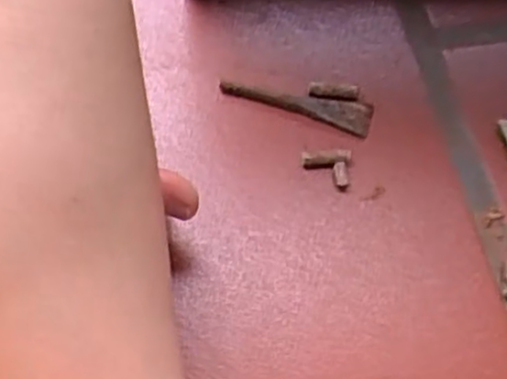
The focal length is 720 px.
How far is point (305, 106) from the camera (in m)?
0.461
